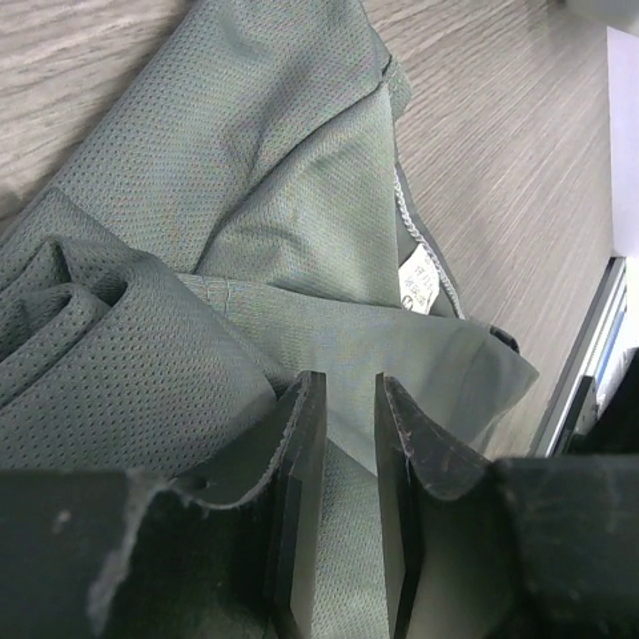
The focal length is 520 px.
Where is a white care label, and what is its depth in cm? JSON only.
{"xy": [418, 273], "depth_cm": 21.8}
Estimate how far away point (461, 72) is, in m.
0.247
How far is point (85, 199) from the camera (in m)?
0.108
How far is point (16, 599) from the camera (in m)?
0.029
